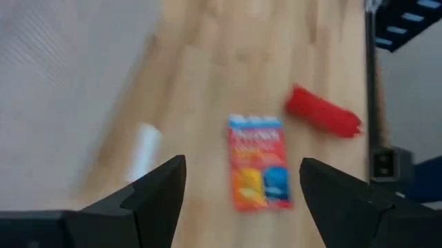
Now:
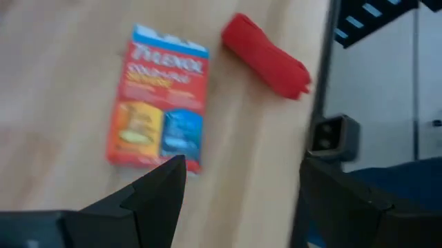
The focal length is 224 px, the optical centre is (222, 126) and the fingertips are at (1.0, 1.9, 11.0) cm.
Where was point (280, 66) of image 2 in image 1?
[333, 120]
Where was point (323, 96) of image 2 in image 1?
[376, 132]
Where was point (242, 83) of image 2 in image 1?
[306, 135]
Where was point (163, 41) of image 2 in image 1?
[249, 123]
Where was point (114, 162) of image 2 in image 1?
[239, 210]
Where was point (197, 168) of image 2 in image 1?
[289, 205]
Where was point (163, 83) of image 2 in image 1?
[256, 152]
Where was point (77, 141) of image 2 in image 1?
[213, 199]
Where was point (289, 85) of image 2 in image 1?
[344, 130]
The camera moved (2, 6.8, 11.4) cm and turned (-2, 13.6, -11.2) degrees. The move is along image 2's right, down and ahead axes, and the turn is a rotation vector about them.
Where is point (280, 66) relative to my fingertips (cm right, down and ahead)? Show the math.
Match in image 1: (333, 120)
Lens distortion: small
Without the rotation = (333, 120) rotated by (2, -13.6, 11.2) degrees = (273, 128)
Shift in y = 128 - 66 = 62 px
Pixels from centre = 128 - 126 = 2 px
Depth = (focal length * move down - pixels from centre * move ahead) / shift = (224 * 6.8 - 2 * 11.4) / 62 = (1523.2 - 22.8) / 62 = 1500.4 / 62 = 24.2 cm
Right of the camera = (x - centre x) * depth / focal length = (280 - 222) * 24.2 / 224 = 6.3 cm
Down from the camera = (y - centre y) * depth / focal length = (66 - 126) * 24.2 / 224 = -6.5 cm
Offset = (right, down, depth) - fingertips = (6.3, -6.5, 24.2) - (1.0, 1.9, 11.0) = (5.3, -8.4, 13.2) cm
Between the fingers? no
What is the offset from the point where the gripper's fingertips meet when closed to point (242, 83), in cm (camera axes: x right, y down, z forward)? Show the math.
Match in image 1: (306, 135)
Lens distortion: small
Without the rotation = (306, 135) rotated by (2, -13.6, 11.2) degrees = (247, 137)
Shift in y = 137 - 83 = 54 px
Pixels from centre = 137 - 126 = 11 px
Depth = (focal length * move down - pixels from centre * move ahead) / shift = (224 * 6.8 - 11 * 11.4) / 54 = (1523.2 - 125.4) / 54 = 1397.8 / 54 = 25.9 cm
Right of the camera = (x - centre x) * depth / focal length = (242 - 222) * 25.9 / 224 = 2.3 cm
Down from the camera = (y - centre y) * depth / focal length = (83 - 126) * 25.9 / 224 = -5.0 cm
Offset = (right, down, depth) - fingertips = (2.3, -5.0, 25.9) - (1.0, 1.9, 11.0) = (1.3, -6.9, 14.9) cm
Between the fingers? no
